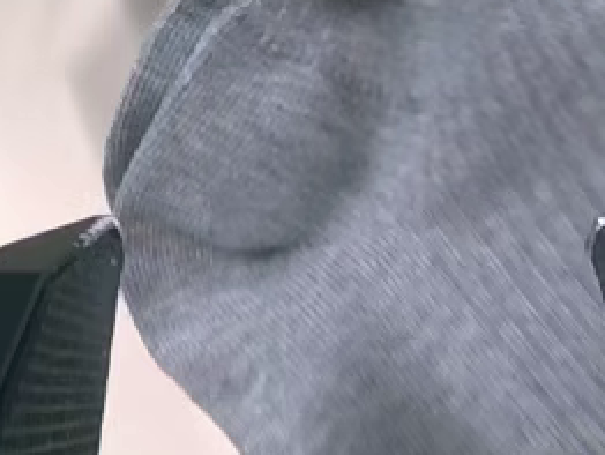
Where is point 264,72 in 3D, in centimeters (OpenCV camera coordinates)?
(-0.7, -2.6, 15.2)

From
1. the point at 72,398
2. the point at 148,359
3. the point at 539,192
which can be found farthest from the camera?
the point at 148,359

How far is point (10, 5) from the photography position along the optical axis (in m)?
0.254

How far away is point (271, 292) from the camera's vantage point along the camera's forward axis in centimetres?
14.0

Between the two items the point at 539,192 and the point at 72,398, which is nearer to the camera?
the point at 72,398

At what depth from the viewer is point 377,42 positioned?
15.4 cm

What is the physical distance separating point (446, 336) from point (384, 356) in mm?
12

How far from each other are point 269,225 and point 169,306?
0.020m

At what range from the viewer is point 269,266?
0.466 ft

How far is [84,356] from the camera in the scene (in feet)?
0.278

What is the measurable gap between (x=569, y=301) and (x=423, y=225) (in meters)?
0.030

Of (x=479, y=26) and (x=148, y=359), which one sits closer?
(x=479, y=26)

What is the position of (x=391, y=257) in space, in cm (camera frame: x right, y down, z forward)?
(1.4, 0.5, 14.5)

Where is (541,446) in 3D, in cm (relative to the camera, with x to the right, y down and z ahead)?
(2.9, 2.7, 11.5)

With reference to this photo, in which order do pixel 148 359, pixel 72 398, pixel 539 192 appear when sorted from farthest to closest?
1. pixel 148 359
2. pixel 539 192
3. pixel 72 398

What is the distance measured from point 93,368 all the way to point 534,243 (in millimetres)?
63

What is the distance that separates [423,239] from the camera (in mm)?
142

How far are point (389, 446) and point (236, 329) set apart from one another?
2.8 cm

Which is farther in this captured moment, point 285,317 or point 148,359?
point 148,359

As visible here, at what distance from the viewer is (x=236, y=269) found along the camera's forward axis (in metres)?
0.142

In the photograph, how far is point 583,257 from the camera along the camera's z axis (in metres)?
0.120

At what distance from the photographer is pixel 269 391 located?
0.137 meters

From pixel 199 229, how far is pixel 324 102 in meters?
0.031
